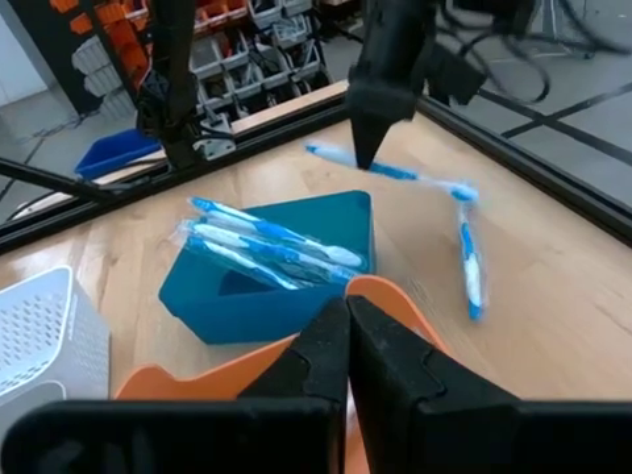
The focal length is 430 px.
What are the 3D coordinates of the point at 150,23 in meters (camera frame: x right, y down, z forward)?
(-0.209, -0.271, 0.533)

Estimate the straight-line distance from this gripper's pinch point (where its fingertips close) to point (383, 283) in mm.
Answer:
186

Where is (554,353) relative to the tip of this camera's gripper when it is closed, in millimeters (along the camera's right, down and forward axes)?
(161, 63, 195)

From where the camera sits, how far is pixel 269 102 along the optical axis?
225.4 cm

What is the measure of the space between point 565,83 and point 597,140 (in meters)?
0.641

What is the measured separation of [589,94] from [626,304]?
2.368m

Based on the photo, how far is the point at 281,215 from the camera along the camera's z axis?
0.428m

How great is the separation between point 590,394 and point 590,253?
0.439ft

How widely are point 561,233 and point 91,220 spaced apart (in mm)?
643

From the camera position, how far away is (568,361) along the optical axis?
0.297 meters

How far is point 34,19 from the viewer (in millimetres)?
3573

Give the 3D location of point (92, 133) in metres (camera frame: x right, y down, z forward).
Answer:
(-1.949, -0.902, 3.659)

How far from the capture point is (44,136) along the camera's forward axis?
13.033 feet

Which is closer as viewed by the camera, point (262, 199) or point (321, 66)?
point (262, 199)

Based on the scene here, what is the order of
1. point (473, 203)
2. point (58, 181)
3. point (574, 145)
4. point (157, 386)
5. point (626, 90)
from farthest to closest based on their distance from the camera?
point (626, 90) → point (574, 145) → point (58, 181) → point (473, 203) → point (157, 386)

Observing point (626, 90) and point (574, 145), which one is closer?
point (574, 145)

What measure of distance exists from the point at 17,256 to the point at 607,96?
8.360ft

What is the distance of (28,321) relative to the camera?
0.391 m

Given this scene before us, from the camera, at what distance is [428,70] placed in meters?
0.379

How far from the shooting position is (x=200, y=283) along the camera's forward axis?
1.330ft

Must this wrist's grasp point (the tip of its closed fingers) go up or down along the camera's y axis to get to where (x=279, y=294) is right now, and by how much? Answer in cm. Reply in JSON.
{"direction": "down", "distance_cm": 2.5}

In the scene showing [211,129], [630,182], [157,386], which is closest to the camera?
[157,386]

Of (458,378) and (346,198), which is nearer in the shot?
(458,378)

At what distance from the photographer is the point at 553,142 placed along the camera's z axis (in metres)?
1.981

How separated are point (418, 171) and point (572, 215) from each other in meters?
0.178

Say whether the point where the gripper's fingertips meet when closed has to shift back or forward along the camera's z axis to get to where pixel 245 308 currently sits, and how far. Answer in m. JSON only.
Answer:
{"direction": "forward", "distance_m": 0.240}

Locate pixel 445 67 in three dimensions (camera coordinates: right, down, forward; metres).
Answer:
(0.113, -0.148, 0.378)
